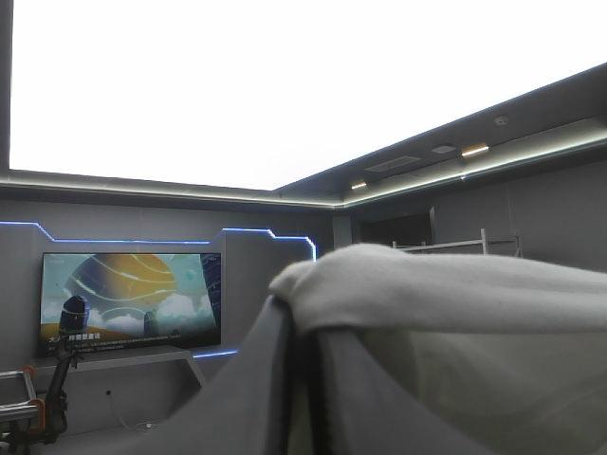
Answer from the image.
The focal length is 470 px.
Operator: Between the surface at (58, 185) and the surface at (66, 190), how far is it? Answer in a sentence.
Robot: The surface at (58, 185) lies at a distance from the surface at (66, 190) of about 0.10 metres.
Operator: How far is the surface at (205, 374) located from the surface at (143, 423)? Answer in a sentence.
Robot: The vector from the surface at (205, 374) to the surface at (143, 423) has a length of 0.80 metres.
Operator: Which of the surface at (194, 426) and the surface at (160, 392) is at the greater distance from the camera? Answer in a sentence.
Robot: In this photo, of the surface at (194, 426) and the surface at (160, 392), the more distant one is the surface at (160, 392).
